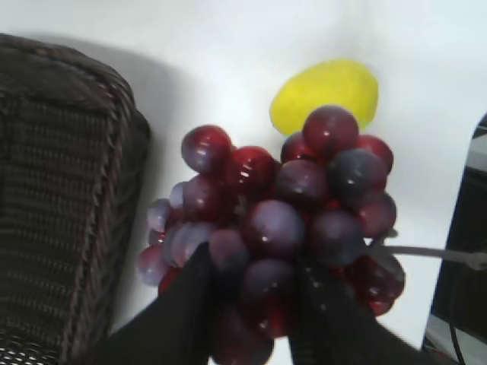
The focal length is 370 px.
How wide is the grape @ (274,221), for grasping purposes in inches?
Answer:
Around 0.7 inches, I'd say.
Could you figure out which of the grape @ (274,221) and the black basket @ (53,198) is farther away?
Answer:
Probably the black basket.
